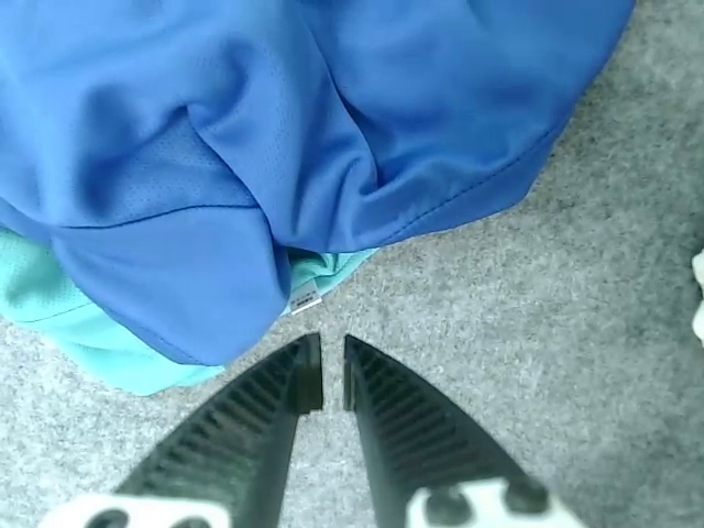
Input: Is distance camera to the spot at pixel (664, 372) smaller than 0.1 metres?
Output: no
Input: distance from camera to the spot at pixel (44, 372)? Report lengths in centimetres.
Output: 24.0 centimetres
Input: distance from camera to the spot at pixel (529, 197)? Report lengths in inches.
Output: 8.0 inches
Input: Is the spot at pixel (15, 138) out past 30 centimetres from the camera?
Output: no
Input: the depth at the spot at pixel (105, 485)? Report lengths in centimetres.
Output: 25.4 centimetres
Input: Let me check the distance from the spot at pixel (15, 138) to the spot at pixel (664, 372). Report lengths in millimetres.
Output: 257 millimetres
